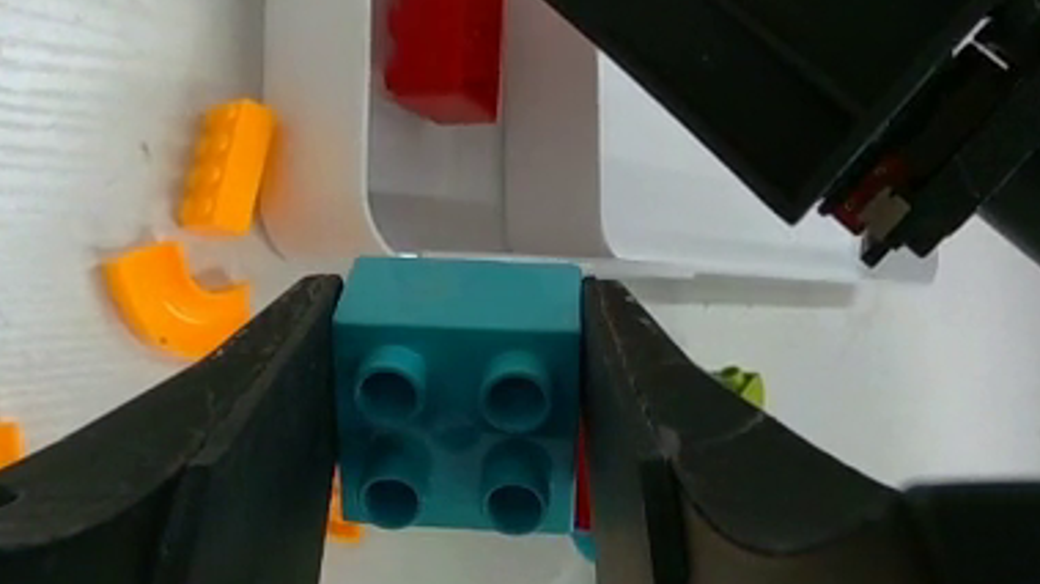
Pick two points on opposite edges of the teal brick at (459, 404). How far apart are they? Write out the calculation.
Real size ≈ 3.4 cm
Edges: (459, 261), (459, 527)
Size in the image = 527 - 261 = 266 px
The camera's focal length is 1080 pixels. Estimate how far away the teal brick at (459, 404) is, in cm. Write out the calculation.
Distance from the camera = focal length * real size / size in the image = 1080 * 3.4 / 266 = 13.8 cm
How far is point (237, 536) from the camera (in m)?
0.086
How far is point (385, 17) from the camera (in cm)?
30.7
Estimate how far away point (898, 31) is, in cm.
20.1
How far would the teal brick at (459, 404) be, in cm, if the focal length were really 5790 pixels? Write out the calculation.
Distance from the camera = focal length * real size / size in the image = 5790 * 3.4 / 266 = 74.0 cm
